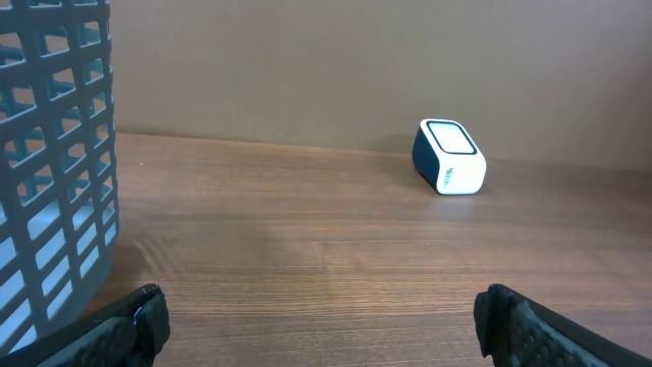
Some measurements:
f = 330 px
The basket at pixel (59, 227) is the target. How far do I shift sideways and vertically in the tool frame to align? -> left 16.5 cm / down 4.1 cm
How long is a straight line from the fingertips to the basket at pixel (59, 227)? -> about 19.7 cm
